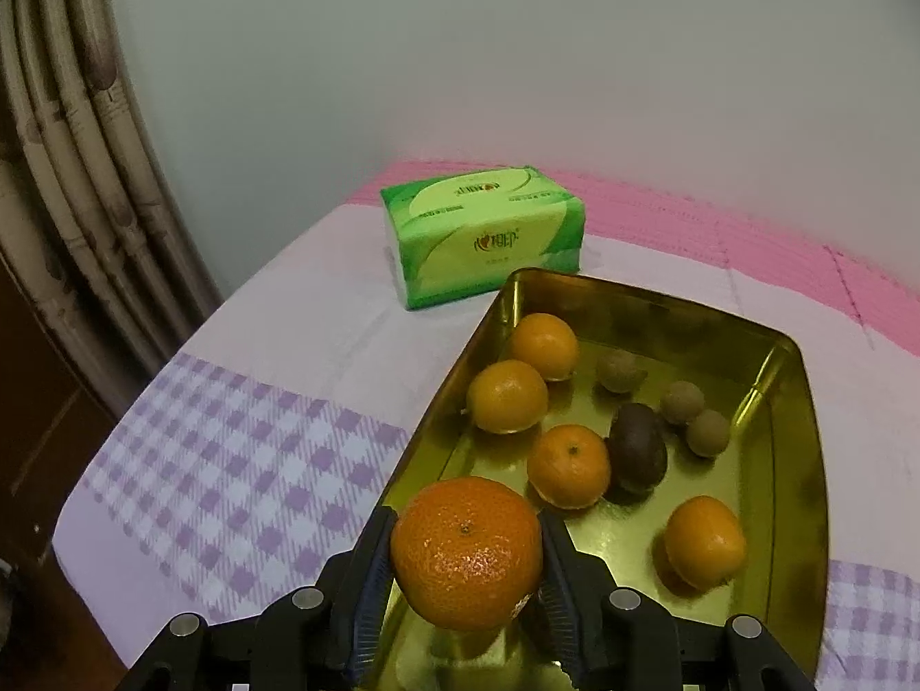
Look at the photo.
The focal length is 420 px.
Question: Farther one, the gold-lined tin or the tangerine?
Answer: the gold-lined tin

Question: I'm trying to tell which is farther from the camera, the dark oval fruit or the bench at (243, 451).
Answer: the bench

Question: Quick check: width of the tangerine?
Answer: ~0.037 m

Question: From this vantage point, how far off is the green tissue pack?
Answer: ~0.264 m

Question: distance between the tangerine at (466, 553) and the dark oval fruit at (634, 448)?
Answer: ~0.110 m

